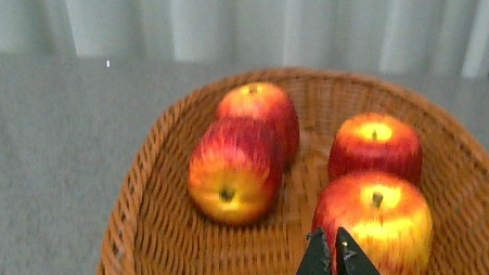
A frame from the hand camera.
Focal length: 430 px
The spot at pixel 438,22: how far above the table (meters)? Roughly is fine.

0.07

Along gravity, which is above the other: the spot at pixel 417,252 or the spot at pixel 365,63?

spot at pixel 417,252

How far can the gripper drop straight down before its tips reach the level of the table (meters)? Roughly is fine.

0.15

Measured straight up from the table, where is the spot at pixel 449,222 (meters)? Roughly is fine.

0.03

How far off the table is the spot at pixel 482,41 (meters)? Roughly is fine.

0.05

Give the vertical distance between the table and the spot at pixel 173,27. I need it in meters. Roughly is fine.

0.05

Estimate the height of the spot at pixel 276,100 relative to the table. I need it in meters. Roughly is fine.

0.07

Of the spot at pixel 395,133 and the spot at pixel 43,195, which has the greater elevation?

spot at pixel 395,133

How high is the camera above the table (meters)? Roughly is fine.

0.22

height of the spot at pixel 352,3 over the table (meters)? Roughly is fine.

0.09

